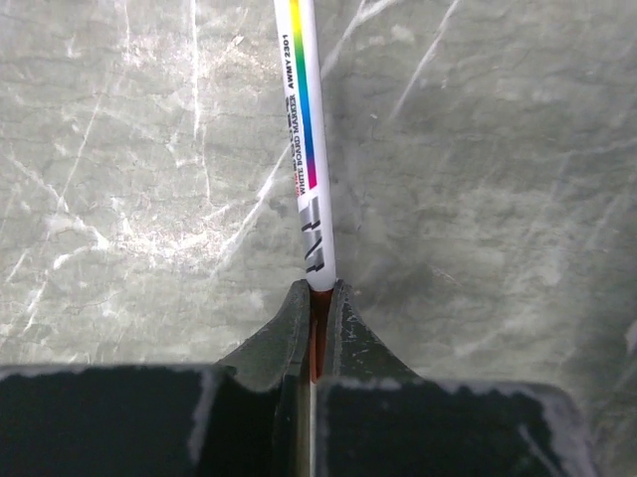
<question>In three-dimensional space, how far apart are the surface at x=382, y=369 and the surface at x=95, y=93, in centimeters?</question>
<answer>roughly 14.3cm</answer>
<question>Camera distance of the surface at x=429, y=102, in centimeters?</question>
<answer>16.2cm from the camera.</answer>
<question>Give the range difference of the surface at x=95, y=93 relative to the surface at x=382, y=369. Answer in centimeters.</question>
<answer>Roughly 8.2cm.</answer>
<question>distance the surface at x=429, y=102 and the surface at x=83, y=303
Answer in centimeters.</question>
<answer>Around 16.0cm.</answer>
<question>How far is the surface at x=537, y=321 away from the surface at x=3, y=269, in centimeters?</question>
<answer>Roughly 22.7cm.</answer>
